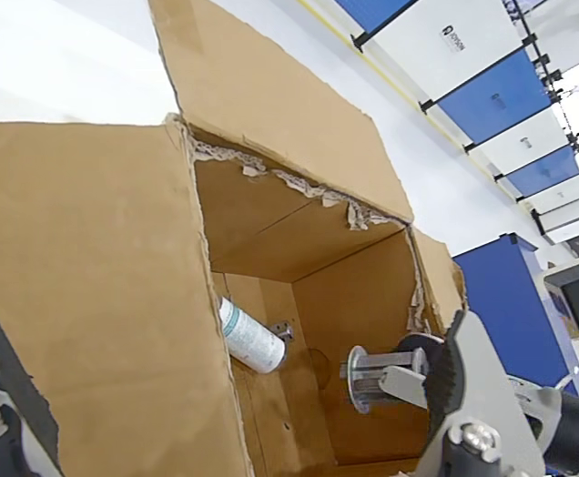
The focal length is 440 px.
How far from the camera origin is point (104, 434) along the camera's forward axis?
14.2 centimetres

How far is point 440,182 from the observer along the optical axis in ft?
14.012

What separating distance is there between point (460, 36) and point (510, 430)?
4629 millimetres

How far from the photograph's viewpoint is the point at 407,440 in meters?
0.420

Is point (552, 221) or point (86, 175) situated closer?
point (86, 175)

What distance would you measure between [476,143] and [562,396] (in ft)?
18.527

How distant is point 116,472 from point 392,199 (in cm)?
36.4

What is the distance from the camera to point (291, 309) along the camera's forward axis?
1.673ft

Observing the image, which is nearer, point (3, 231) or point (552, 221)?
point (3, 231)

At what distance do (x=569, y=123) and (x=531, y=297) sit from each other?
207.17 inches

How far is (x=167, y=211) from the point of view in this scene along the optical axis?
0.200m

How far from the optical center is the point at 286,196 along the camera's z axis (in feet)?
1.084

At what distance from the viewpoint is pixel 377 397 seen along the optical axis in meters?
0.354

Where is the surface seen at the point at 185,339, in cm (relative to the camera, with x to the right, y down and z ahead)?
(-4.3, 4.2, 17.5)

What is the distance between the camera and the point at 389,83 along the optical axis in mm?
4282

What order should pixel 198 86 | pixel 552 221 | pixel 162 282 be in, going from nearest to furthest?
pixel 162 282 < pixel 198 86 < pixel 552 221

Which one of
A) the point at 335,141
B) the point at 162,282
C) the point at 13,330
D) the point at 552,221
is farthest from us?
the point at 552,221

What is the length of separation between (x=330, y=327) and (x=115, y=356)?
35.9 cm

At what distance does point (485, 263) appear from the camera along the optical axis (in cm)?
126.9

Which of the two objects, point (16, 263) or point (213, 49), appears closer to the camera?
point (16, 263)

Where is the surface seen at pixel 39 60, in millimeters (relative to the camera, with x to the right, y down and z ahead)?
(-222, -160, 382)

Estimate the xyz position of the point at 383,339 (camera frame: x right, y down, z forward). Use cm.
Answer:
(9.7, 10.3, 45.1)

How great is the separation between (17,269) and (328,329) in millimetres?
383
